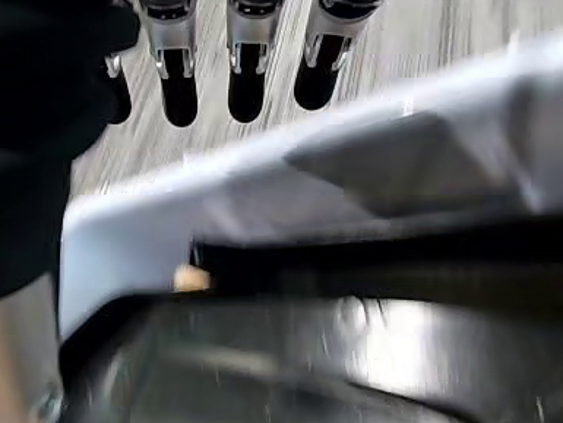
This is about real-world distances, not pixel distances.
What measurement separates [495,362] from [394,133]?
70 millimetres

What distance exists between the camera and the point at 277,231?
0.611 ft

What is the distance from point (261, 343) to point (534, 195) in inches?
4.00

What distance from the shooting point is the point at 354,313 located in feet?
0.517

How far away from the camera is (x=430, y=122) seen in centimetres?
14.5

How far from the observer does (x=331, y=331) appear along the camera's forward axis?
0.157 meters

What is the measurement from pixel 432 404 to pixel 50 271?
0.337ft

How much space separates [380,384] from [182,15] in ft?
0.387

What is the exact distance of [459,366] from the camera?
129 mm

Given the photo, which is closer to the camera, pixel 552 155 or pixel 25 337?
pixel 25 337

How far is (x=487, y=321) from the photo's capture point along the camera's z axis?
14.0 centimetres

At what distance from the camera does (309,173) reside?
6.53 inches

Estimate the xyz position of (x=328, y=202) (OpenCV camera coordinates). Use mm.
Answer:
(17, -3, 173)

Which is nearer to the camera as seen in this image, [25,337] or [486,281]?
[25,337]

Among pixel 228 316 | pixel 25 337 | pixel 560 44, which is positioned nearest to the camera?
pixel 25 337

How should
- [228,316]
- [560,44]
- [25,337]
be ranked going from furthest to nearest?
[228,316]
[560,44]
[25,337]

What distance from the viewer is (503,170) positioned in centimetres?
15.1

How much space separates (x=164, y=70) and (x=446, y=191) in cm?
10.1

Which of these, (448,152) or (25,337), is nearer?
(25,337)

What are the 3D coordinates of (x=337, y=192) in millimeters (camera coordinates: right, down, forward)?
(20, -7, 169)

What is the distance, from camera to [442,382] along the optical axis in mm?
128

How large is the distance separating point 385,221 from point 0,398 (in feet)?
0.441

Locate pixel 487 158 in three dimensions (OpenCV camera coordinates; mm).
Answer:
(62, -16, 149)
